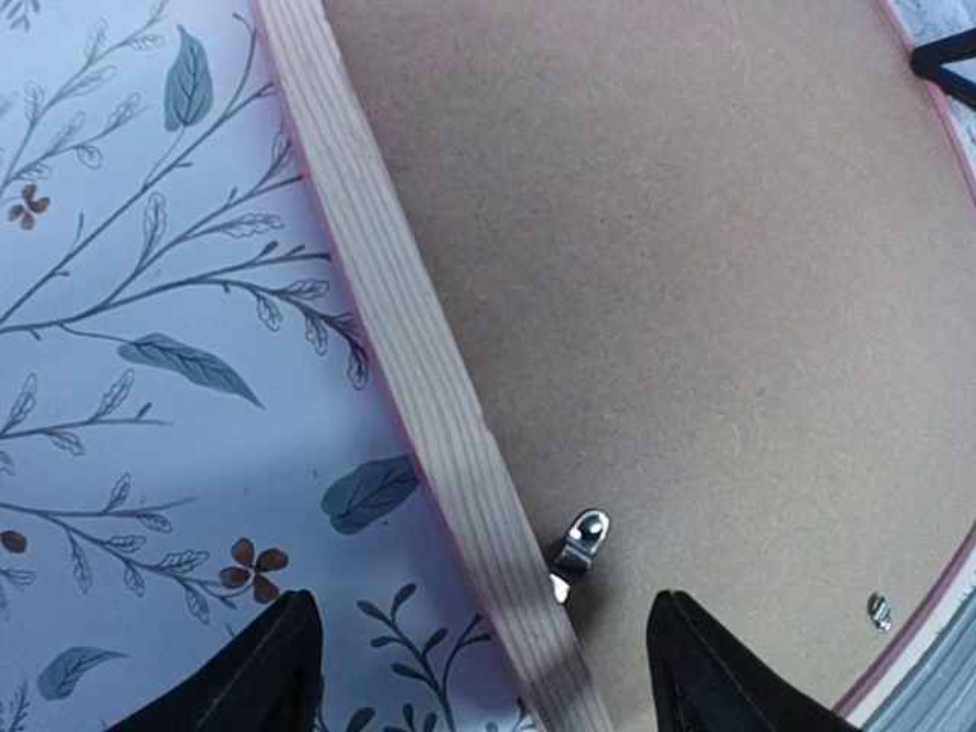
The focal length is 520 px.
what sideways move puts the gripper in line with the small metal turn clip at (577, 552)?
0.021 m to the right
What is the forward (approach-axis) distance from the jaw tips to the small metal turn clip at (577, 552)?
0.019 m
